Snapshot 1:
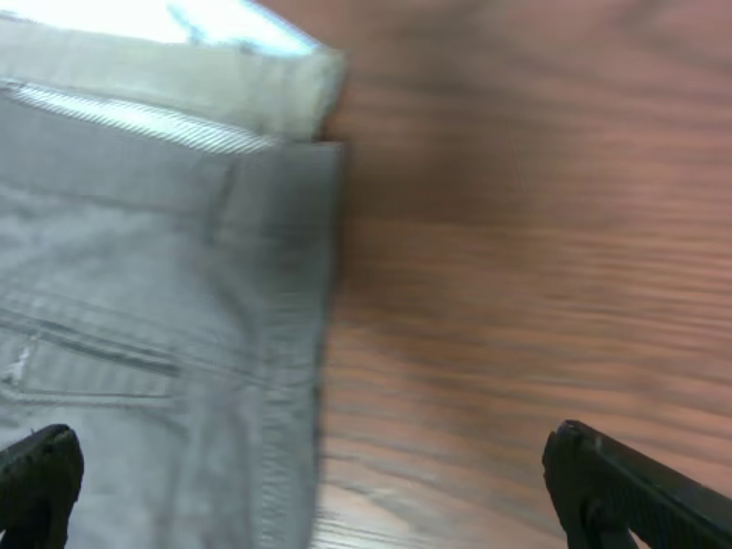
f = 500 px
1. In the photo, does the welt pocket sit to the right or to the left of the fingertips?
Left.
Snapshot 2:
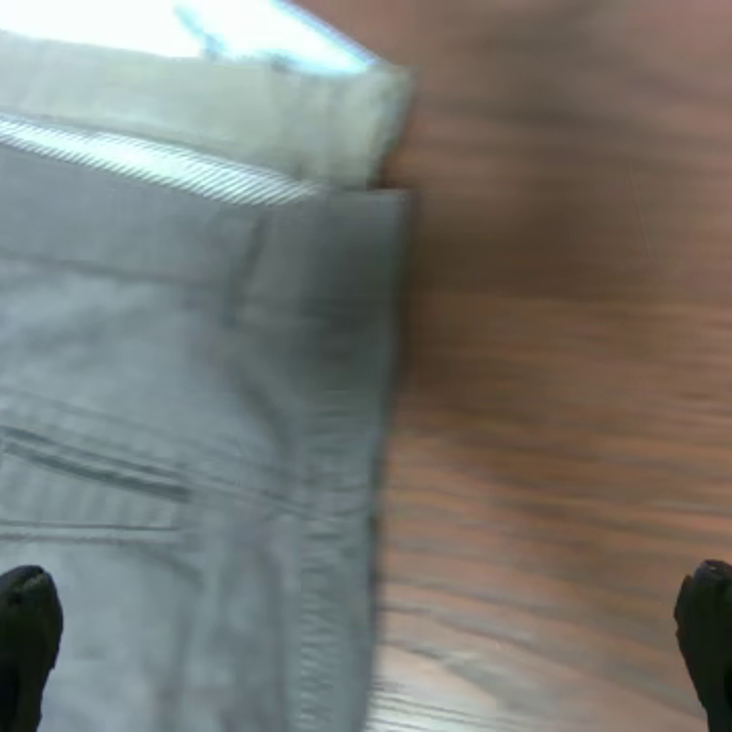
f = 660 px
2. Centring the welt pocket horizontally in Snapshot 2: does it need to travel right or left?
Right.
